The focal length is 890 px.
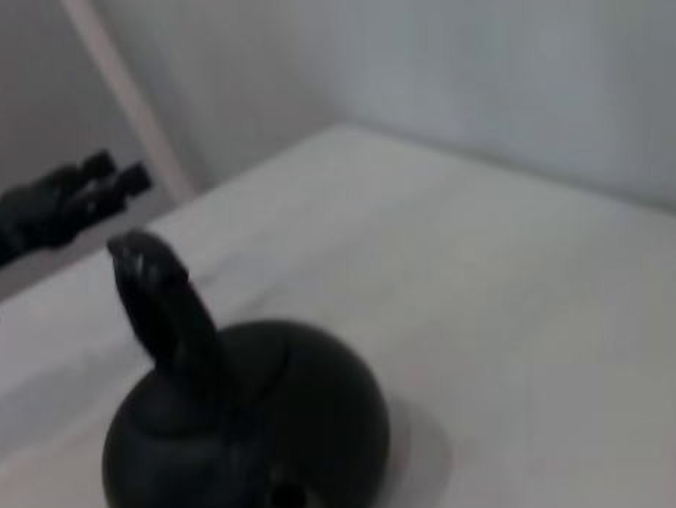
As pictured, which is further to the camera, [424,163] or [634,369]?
[424,163]

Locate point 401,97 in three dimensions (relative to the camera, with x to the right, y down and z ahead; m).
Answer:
(0.052, -0.130, 0.733)

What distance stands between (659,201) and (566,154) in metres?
0.078

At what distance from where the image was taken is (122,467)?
15.27 inches

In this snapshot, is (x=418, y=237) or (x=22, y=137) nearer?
(x=418, y=237)

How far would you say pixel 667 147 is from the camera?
20.13 inches

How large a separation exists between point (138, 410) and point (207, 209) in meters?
0.434

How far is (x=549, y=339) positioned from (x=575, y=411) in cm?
6.2

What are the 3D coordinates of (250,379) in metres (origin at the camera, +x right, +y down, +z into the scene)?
(-0.037, 0.053, 0.379)

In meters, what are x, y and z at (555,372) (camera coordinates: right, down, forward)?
(0.108, 0.059, 0.437)

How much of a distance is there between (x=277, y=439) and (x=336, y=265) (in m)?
0.269

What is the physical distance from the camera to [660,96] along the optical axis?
49.4cm

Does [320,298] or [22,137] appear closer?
[320,298]

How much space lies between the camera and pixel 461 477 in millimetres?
400

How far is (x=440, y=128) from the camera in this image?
0.707m

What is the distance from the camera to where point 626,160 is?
1.795ft

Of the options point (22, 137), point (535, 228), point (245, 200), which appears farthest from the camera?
point (22, 137)

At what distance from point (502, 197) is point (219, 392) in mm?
309

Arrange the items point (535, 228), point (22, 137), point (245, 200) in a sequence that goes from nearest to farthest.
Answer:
point (535, 228) < point (245, 200) < point (22, 137)

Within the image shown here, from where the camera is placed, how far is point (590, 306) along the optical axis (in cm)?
47.2

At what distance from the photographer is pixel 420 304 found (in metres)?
0.538

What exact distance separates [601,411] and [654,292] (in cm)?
9.3

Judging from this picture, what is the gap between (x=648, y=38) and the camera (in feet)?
1.566
